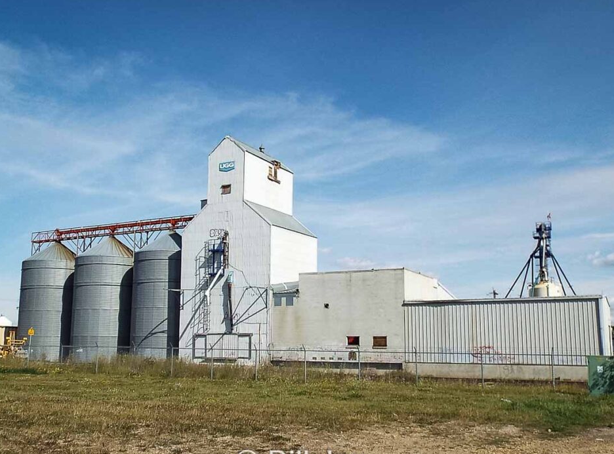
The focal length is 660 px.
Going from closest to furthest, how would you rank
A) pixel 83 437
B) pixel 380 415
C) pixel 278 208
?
pixel 83 437, pixel 380 415, pixel 278 208

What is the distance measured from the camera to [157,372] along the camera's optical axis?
42710 millimetres

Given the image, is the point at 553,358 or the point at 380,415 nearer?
the point at 380,415

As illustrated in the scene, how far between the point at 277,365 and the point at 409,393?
57.8 feet

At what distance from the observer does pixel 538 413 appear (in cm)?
2299

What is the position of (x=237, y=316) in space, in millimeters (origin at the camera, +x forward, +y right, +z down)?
(50771, -5393, 6887)

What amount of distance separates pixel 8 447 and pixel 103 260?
44.6m

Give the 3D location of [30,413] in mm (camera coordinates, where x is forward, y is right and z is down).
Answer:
(21694, -9154, 6190)

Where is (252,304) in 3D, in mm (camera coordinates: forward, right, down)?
(50228, -4132, 5960)

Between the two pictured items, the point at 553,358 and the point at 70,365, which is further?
the point at 70,365

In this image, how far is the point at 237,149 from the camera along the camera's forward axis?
175ft

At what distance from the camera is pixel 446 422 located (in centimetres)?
2149

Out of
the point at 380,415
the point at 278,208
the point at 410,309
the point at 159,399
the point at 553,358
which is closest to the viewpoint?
the point at 380,415

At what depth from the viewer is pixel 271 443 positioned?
17.0 meters

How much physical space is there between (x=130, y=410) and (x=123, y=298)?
124ft

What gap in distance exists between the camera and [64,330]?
2446 inches

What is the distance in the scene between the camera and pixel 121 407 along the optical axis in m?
23.6

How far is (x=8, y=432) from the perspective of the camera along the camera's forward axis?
18.0 metres

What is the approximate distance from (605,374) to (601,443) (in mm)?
13327

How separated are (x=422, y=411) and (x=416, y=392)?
26.2 feet

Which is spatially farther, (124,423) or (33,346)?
(33,346)

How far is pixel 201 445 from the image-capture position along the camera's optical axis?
1659 centimetres

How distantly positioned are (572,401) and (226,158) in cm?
3471
